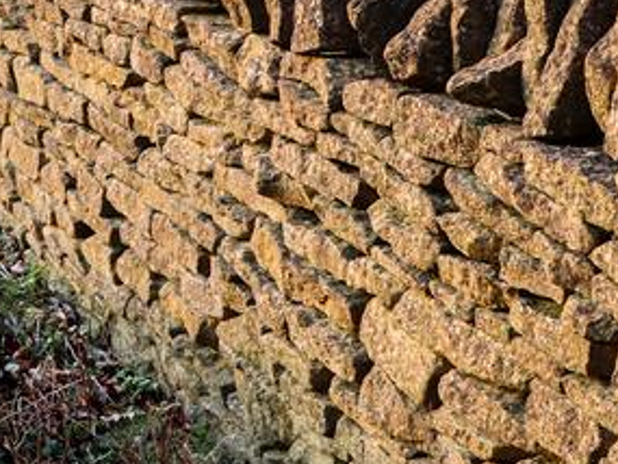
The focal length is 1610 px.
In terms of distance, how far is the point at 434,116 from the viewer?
4170 mm

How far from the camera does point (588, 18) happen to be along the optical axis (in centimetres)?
365

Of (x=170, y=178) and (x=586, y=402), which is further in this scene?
(x=170, y=178)

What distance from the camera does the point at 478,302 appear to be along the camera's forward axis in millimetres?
4060

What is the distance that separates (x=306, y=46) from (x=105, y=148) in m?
1.89

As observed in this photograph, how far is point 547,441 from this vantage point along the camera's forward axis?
3.82 meters

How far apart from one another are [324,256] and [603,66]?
145 cm

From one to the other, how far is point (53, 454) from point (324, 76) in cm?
167

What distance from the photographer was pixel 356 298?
15.2 feet

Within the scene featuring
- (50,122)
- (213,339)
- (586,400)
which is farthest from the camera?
(50,122)

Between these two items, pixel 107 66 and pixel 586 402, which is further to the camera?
pixel 107 66

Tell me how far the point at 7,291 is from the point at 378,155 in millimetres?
3032

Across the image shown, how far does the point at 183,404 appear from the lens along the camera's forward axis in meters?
5.80

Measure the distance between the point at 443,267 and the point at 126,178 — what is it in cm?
235

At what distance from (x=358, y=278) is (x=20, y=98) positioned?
327 cm

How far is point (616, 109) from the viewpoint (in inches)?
138

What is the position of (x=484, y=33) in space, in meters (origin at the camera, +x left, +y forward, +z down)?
(-0.45, 4.13, -0.51)

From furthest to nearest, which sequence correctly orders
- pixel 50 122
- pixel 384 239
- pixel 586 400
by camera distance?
pixel 50 122 → pixel 384 239 → pixel 586 400

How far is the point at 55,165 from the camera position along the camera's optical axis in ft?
23.0

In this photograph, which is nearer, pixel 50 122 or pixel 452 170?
pixel 452 170

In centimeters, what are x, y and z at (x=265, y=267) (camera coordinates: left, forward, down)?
(14, 517, 11)

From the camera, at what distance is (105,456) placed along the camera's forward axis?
545cm

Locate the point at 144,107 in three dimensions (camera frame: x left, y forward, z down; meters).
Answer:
(0.62, 6.06, -0.47)
